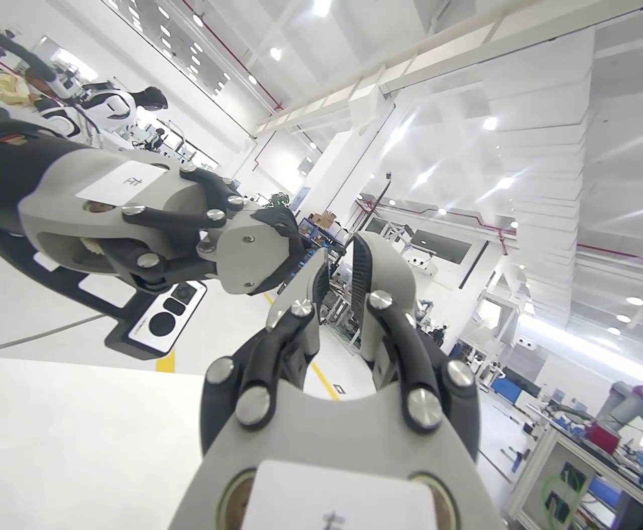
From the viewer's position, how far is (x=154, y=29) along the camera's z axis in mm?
7923

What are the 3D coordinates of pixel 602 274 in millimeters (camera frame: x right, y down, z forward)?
(10339, 1063, 8842)

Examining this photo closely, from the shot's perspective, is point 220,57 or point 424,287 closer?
point 220,57

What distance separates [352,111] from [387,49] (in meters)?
1.963

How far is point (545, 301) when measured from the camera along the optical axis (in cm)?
1066.9

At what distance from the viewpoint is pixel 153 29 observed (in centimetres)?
790.0

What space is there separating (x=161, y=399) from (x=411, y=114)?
8950 mm

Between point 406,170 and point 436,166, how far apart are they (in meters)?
1.385

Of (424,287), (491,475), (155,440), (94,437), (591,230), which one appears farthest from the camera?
(424,287)

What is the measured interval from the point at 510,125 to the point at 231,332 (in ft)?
27.032

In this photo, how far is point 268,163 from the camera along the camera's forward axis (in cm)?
1050.3

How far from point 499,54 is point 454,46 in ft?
3.408

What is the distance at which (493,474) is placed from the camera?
2.783 m

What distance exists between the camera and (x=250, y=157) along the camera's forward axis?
10209 mm

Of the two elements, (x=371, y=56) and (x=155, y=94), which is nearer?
(x=155, y=94)

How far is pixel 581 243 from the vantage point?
902.2 cm

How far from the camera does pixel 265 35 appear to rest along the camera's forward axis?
311.93 inches

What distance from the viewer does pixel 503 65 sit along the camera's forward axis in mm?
5098

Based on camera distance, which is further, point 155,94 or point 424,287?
point 424,287

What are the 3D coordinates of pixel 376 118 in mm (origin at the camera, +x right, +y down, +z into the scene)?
(998, -3666, 6323)

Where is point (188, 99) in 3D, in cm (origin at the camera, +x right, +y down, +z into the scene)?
(-602.1, -587.2, 886.8)

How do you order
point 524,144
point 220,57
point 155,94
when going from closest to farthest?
1. point 155,94
2. point 524,144
3. point 220,57

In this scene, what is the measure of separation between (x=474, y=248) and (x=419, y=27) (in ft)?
32.298
